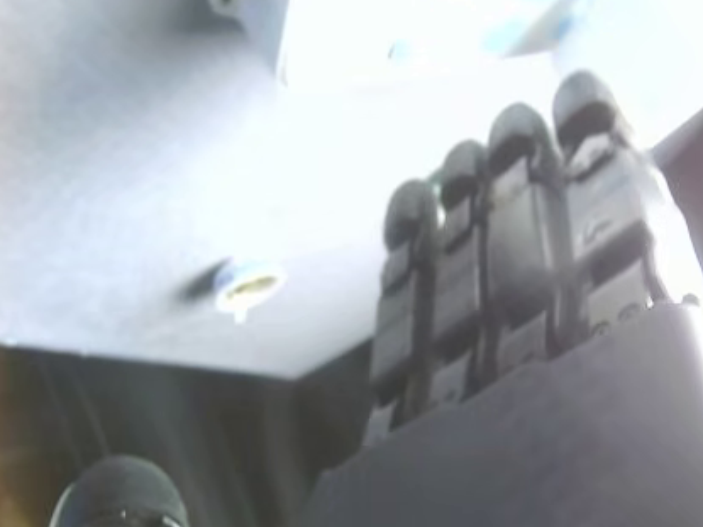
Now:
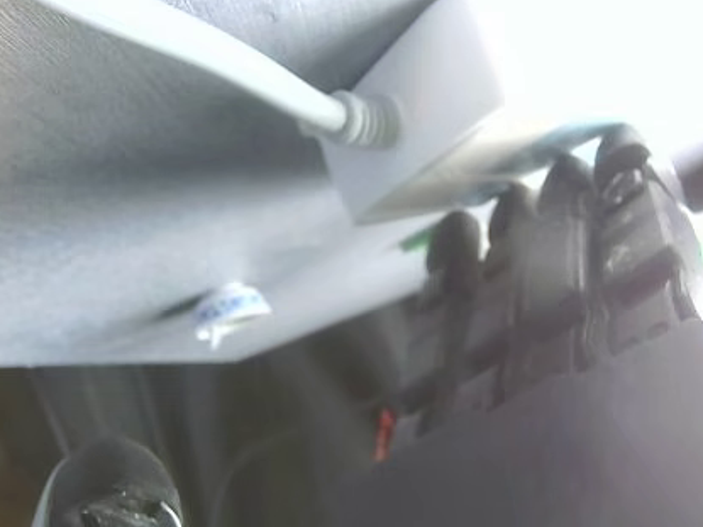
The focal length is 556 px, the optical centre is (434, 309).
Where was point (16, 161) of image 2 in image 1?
out of view
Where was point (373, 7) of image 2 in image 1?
out of view
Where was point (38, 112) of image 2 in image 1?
out of view
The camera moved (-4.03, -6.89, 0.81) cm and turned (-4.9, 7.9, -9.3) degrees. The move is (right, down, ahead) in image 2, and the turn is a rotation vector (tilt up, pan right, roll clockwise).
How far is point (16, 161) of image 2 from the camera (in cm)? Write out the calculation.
In image 1: out of view, so can't triangulate
Depth by eye ~ 12.4 cm
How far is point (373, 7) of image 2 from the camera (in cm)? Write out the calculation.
In image 1: out of view, so can't triangulate
Depth by eye ~ 11.3 cm
